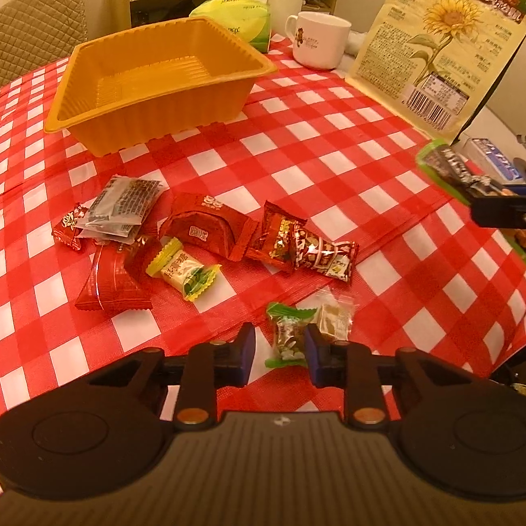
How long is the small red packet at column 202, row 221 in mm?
59 millimeters

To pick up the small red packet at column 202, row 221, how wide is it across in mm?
34 millimeters

